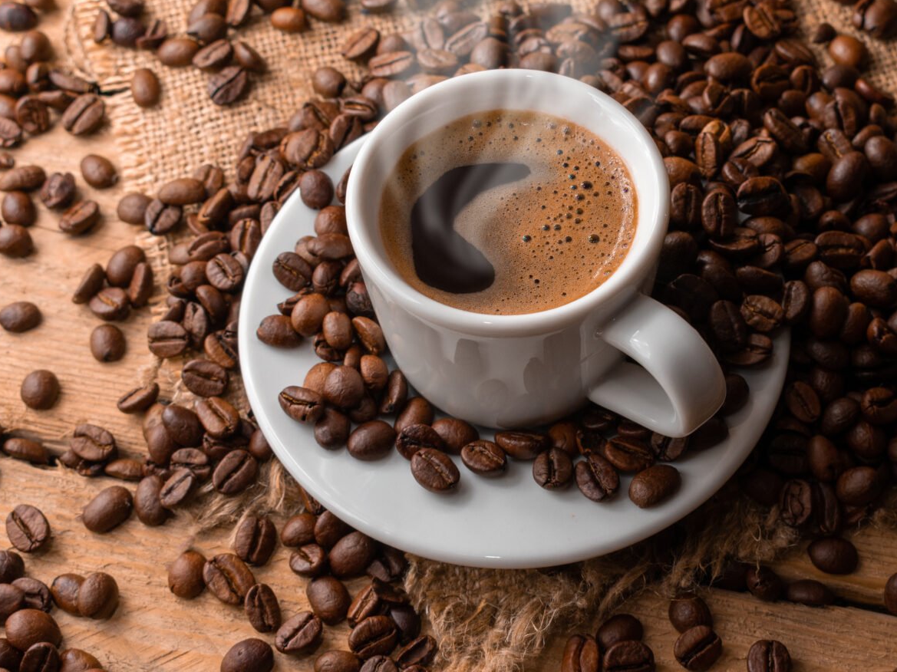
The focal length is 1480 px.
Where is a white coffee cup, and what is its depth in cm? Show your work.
Pixel: (550, 337)
Endpoints: (394, 109), (663, 433)
Span in pixels = sqrt((663 - 394)**2 + (433 - 109)**2) = 421 px
True span ~ 9.8 cm
Depth = focal length * true span / span in pixels = 1480 * 9.8 / 421 = 34.5 cm
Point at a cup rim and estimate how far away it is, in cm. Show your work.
Pixel: (524, 321)
Endpoints: (345, 212), (667, 199)
Span in pixels = sqrt((667 - 345)**2 + (212 - 199)**2) = 322 px
True span ~ 7.3 cm
Depth = focal length * true span / span in pixels = 1480 * 7.3 / 322 = 33.6 cm
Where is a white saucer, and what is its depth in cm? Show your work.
Pixel: (477, 501)
Endpoints: (243, 377), (685, 514)
Span in pixels = sqrt((685 - 243)**2 + (514 - 377)**2) = 463 px
True span ~ 11.3 cm
Depth = focal length * true span / span in pixels = 1480 * 11.3 / 463 = 36.1 cm
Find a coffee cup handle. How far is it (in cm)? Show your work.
Pixel: (660, 370)
Endpoints: (622, 309), (695, 428)
Span in pixels = sqrt((695 - 622)**2 + (428 - 309)**2) = 140 px
True span ~ 3.1 cm
Depth = focal length * true span / span in pixels = 1480 * 3.1 / 140 = 32.8 cm
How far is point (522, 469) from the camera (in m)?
0.366
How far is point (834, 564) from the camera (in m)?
0.383
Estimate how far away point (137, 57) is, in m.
0.475
